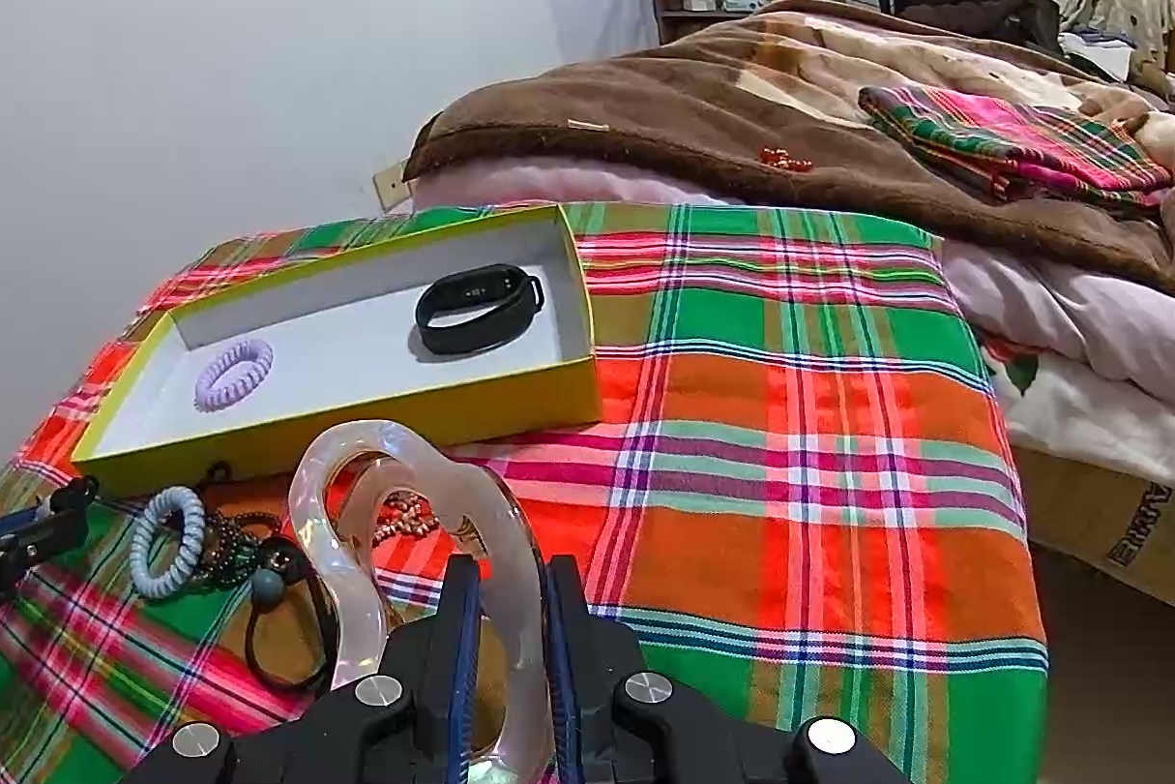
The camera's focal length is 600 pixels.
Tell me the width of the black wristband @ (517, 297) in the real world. about 69 mm
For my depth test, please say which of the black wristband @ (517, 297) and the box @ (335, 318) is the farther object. the box
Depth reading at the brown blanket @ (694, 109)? about 516 mm
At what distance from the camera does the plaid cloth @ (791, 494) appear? about 192 mm
